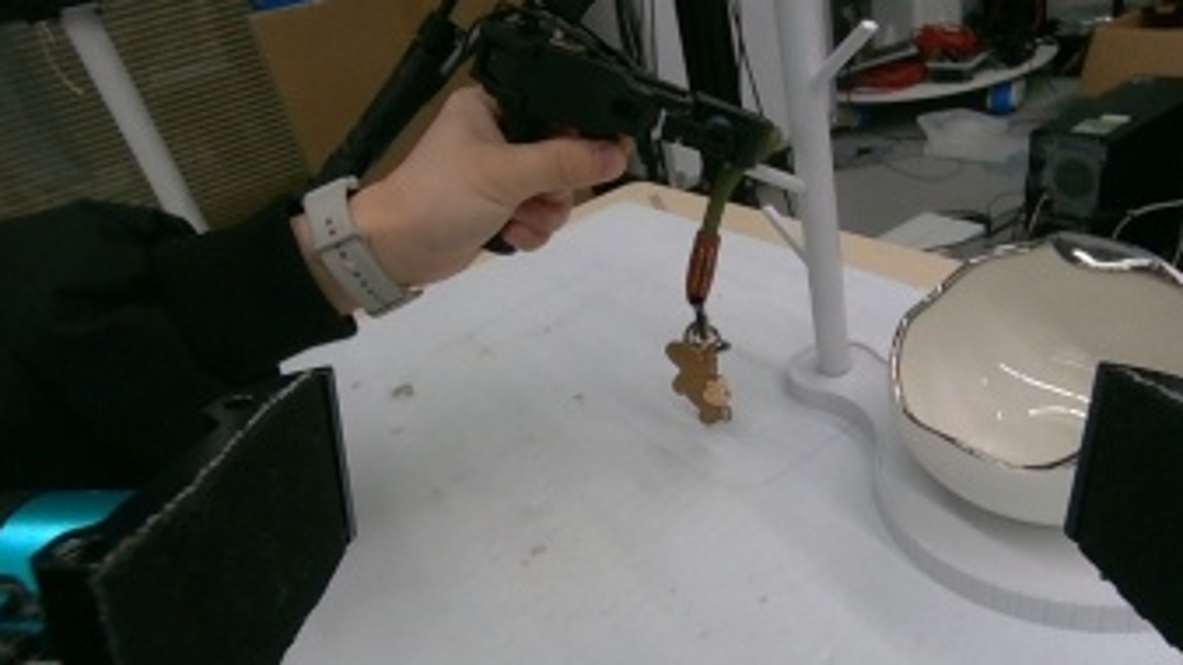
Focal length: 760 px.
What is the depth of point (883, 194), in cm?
251.4
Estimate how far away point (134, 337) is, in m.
0.32
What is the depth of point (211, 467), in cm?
6.5
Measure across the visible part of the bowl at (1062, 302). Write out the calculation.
Actual size ~ 12.5 cm
Opposite edges: (925, 464), (1170, 266)
Apparent size = sqrt((1170 - 925)**2 + (464 - 266)**2) = 315 px
